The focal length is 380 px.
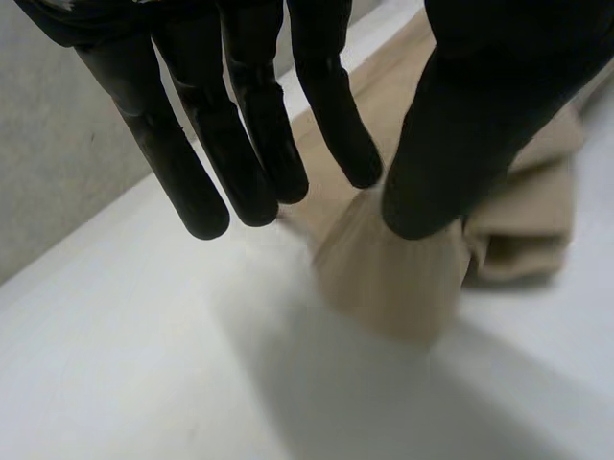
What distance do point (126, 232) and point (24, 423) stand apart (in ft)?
0.823

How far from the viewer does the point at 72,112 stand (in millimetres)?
588

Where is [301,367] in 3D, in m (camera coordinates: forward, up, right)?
(0.197, -0.070, -0.003)

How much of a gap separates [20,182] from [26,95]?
0.132 m

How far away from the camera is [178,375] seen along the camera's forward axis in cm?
23.1

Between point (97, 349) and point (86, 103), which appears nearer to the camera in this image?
point (97, 349)

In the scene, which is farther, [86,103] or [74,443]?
[86,103]

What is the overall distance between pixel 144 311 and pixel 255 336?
0.428ft

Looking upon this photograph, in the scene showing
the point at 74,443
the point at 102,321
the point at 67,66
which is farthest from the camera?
the point at 67,66

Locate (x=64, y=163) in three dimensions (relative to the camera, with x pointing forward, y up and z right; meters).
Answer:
(0.602, 0.113, -0.392)

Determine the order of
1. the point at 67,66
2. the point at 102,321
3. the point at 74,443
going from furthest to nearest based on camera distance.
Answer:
1. the point at 67,66
2. the point at 102,321
3. the point at 74,443

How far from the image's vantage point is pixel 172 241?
38.6 cm

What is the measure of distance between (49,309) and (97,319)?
12.0cm

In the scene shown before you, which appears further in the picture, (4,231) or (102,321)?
(4,231)

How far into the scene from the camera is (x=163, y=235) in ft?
1.348

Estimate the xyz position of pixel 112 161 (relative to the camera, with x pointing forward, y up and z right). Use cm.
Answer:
(63.5, 12.2, -33.1)

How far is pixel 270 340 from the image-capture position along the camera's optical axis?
0.719 ft

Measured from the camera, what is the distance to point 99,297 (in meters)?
0.371

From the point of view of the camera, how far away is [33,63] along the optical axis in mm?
548

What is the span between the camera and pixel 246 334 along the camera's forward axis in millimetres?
231

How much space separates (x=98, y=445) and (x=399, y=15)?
0.721m

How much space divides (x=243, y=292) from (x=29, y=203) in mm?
523

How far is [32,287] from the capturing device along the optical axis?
506 millimetres
